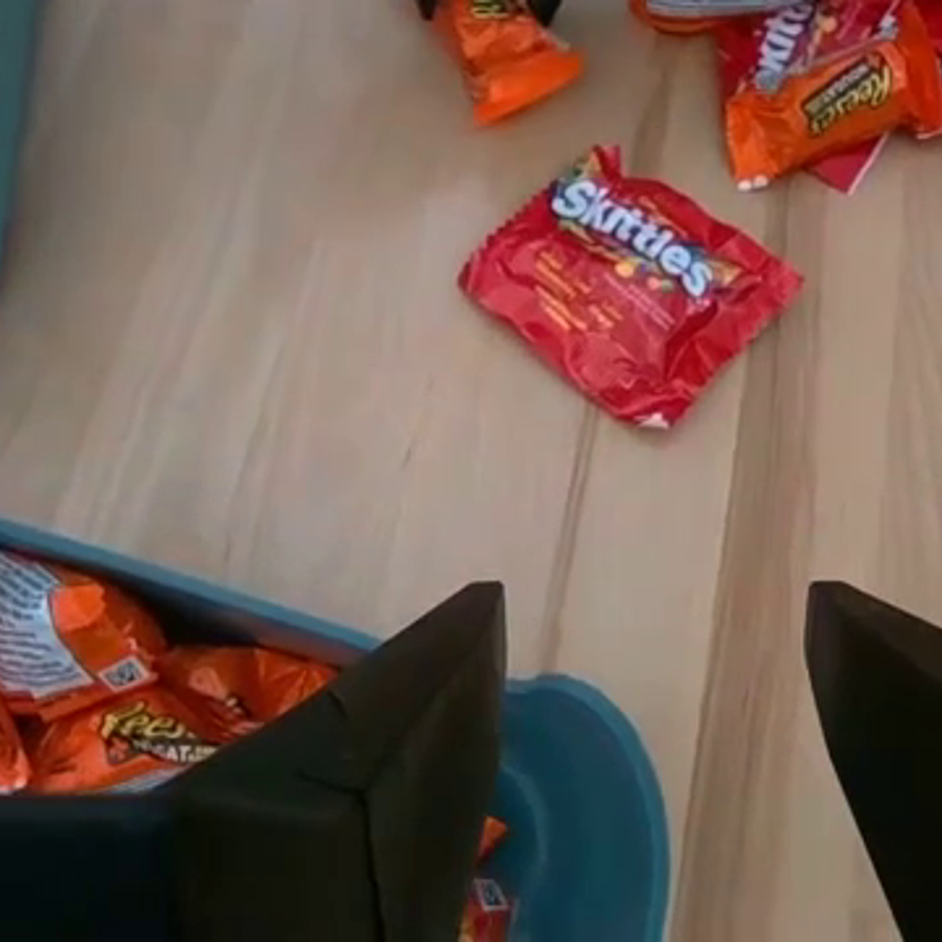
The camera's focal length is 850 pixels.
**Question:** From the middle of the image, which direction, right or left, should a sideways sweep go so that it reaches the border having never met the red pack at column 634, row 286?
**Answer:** left

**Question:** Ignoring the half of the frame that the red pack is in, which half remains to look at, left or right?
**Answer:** left

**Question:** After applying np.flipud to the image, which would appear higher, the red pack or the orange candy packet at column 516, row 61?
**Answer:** the red pack

